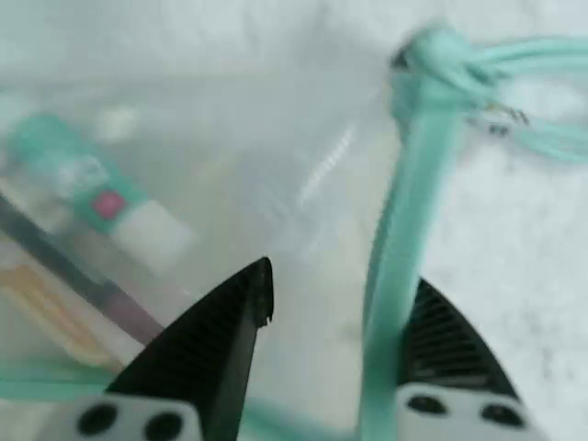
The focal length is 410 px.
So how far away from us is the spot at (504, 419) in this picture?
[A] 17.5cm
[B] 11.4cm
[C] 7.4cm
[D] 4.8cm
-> [C]
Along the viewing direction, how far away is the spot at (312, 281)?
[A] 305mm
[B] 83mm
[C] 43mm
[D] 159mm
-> [D]
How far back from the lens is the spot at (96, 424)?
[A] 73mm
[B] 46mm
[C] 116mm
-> [A]
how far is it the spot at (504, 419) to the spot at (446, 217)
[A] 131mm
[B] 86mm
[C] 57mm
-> [B]
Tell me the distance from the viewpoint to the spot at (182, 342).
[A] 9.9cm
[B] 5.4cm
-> [A]
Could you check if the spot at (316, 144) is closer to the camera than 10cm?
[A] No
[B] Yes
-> [A]
